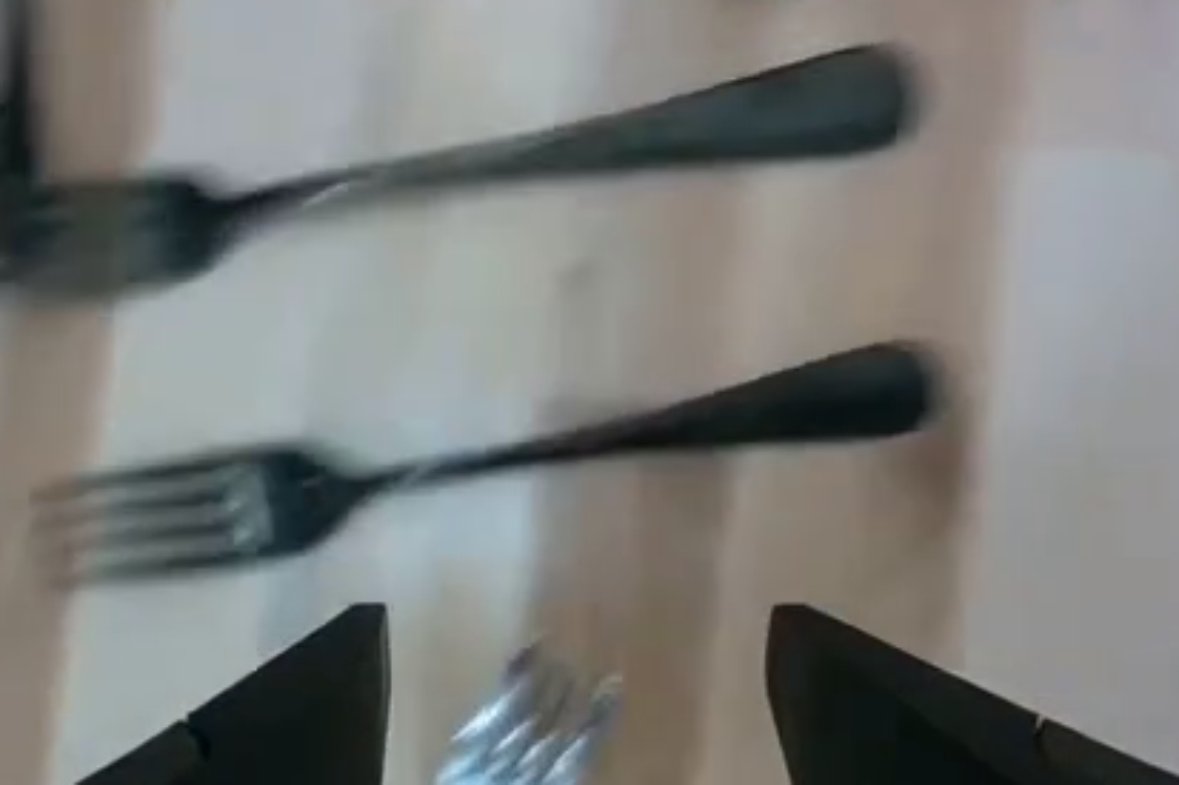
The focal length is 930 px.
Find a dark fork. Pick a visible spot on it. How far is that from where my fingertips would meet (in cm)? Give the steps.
Where the fingertips would meet: pixel (580, 647), depth: about 11.0 cm
Dark fork: pixel (235, 506), depth: about 18.6 cm
Forward = object depth - fingertip depth = 18.6 - 11.0 = 7.6 cm
Right of the fingertips: about -6.2 cm
Down from the fingertips: about -1.5 cm
Total distance = sqrt(forward^2 + right^2 + down^2) = sqrt(7.6^2 + (-6.2)^2 + (-1.5)^2) = 9.9 cm
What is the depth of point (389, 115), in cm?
18.6
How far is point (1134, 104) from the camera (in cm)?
16.7
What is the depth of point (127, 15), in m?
0.195
